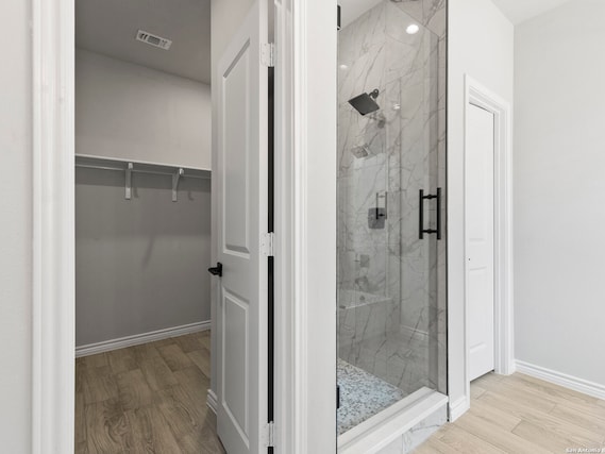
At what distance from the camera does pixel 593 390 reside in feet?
6.79

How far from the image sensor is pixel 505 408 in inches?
77.2

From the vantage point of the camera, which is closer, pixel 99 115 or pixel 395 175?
pixel 395 175

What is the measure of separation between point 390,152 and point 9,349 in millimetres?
2197

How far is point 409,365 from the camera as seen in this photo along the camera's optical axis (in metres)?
2.08

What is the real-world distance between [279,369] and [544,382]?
2325 mm

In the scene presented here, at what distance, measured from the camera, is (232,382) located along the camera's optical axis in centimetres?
158

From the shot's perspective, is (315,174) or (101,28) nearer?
(315,174)

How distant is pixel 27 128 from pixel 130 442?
179 centimetres

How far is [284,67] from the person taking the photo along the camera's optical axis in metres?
1.20

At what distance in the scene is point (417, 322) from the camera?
2079mm

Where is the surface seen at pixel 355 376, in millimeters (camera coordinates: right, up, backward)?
(382, -1065, -2173)

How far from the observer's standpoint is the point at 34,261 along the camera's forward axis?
72cm

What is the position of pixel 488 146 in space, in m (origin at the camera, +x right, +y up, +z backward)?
(1.53, 0.66, -2.45)

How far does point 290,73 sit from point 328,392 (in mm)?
1276

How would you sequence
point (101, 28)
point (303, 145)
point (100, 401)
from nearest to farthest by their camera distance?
point (303, 145), point (100, 401), point (101, 28)

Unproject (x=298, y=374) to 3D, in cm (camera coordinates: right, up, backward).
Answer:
(-1, -55, -116)

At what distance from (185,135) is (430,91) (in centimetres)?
259

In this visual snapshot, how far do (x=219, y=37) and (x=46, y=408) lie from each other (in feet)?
6.54

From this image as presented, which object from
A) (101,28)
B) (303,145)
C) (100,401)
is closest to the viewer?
(303,145)

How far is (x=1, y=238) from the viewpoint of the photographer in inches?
27.4

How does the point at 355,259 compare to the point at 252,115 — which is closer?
the point at 252,115

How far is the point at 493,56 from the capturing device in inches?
90.2
